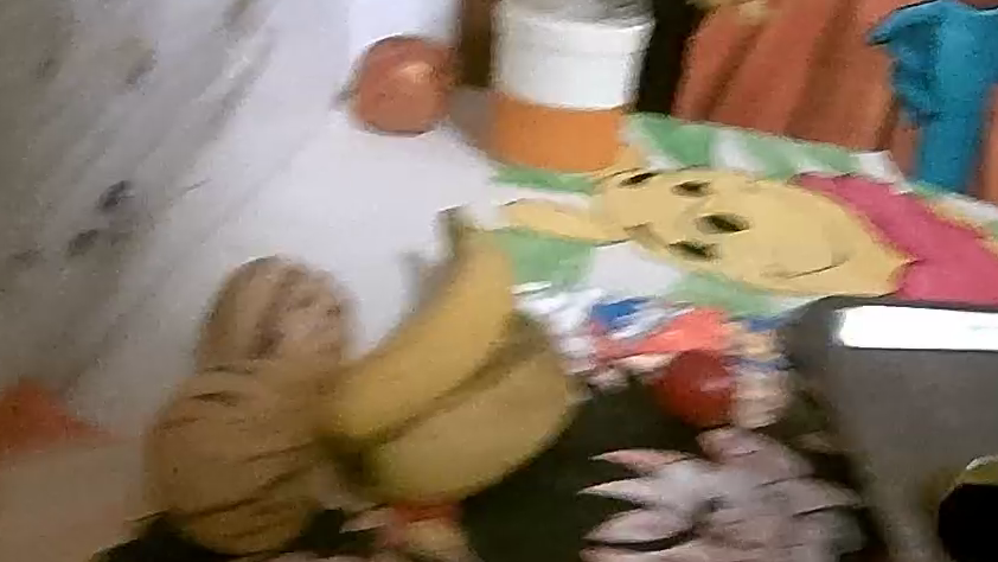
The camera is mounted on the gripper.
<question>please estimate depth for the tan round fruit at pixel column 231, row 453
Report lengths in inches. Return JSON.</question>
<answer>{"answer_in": 8.0}</answer>
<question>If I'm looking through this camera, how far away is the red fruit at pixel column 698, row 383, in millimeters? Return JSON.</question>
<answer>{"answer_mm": 312}</answer>
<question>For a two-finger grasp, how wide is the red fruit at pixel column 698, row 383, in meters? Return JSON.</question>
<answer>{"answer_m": 0.029}</answer>
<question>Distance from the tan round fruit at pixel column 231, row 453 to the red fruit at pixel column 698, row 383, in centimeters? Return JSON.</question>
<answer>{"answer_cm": 16.6}</answer>
